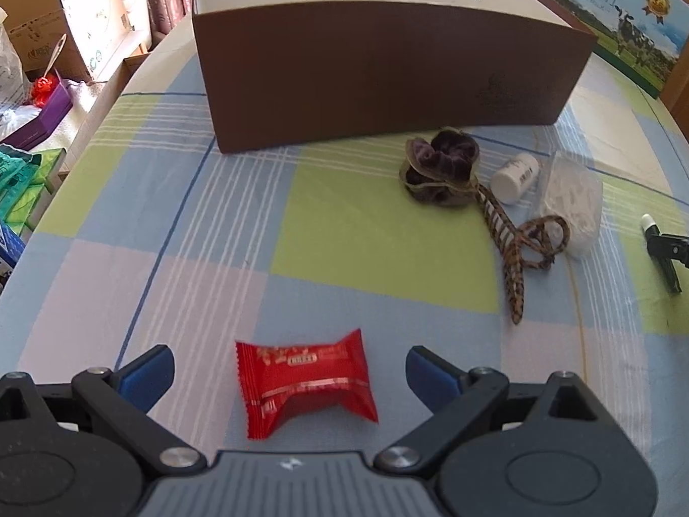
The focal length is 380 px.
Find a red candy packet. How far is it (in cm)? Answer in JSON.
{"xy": [305, 389], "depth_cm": 16.3}
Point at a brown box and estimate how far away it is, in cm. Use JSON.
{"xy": [374, 72], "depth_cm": 23.8}
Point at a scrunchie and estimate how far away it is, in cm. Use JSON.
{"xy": [442, 164], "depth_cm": 23.0}
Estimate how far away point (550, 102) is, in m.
0.28
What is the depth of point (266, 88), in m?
0.23
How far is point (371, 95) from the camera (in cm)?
25.6
